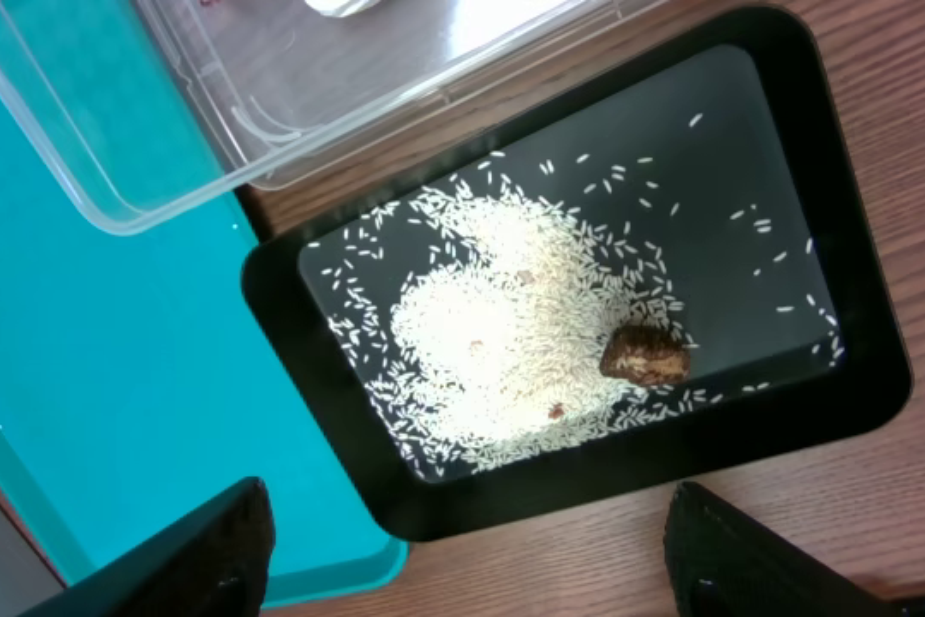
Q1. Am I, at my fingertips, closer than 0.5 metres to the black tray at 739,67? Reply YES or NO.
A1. YES.

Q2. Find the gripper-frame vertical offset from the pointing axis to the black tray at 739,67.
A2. Up 0.066 metres.

